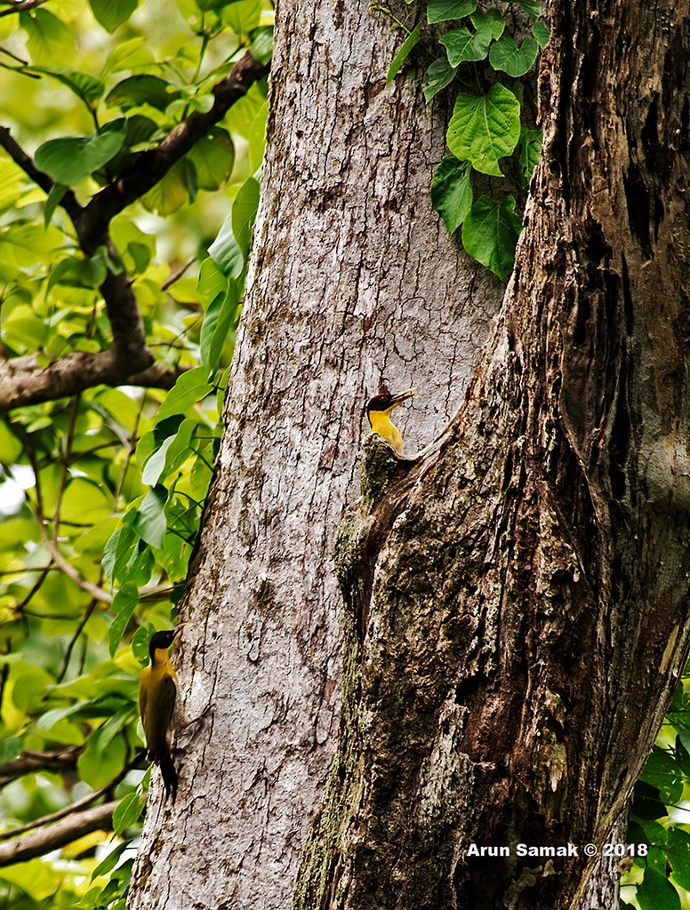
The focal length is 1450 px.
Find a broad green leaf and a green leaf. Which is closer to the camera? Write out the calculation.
Broad green leaf: at (77, 155), depth ≈ 312.4 cm
Green leaf: at (236, 231), depth ≈ 260.5 cm
Comparison: 260.5 < 312.4
Answer: green leaf
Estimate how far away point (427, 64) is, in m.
2.332
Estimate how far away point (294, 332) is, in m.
2.316
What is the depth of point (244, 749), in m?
2.233
